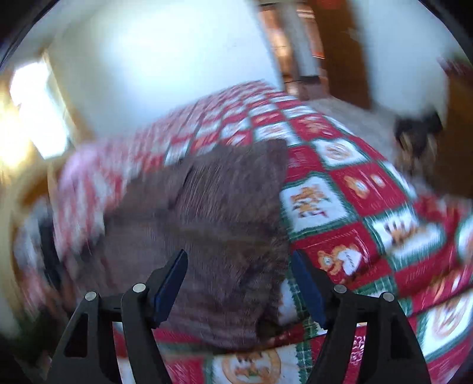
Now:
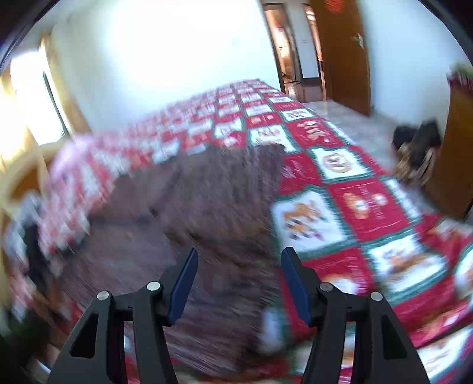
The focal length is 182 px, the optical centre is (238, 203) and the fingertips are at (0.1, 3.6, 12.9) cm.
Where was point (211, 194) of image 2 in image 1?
[224, 187]
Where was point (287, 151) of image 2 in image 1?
[291, 144]
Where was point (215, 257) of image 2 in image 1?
[230, 240]
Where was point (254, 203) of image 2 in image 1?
[264, 190]
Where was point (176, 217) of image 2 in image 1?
[191, 210]
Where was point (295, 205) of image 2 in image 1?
[300, 189]
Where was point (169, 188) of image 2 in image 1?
[181, 185]
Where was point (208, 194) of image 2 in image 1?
[221, 187]
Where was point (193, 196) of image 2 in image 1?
[206, 190]
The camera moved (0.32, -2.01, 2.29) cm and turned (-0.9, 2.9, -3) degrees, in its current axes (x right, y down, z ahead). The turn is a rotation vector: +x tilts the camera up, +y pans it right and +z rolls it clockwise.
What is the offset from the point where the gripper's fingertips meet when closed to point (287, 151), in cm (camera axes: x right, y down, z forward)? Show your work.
In image 1: (291, 144)
Lens distortion: small
Without the rotation = (291, 144) rotated by (0.9, -2.9, 3) degrees = (284, 144)
Parallax in y = 144 - 151 = -7 px, too small to triangulate
Estimated depth: about 30.6 cm
Right of the camera: about 8.7 cm
Down from the camera: about -9.2 cm
Offset = (right, down, depth) - fingertips = (8.7, -9.2, 30.6) - (0.1, 3.6, 12.9) = (8.6, -12.8, 17.7) cm
Between the fingers? no
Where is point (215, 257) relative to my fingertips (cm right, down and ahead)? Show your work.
In image 1: (230, 240)
Lens distortion: too large to triangulate
Estimated depth: about 19.0 cm
Right of the camera: about -2.5 cm
Down from the camera: about 6.0 cm
Offset = (right, down, depth) - fingertips = (-2.5, 6.0, 19.0) - (0.1, 3.6, 12.9) = (-2.6, 2.4, 6.1) cm
Between the fingers? no
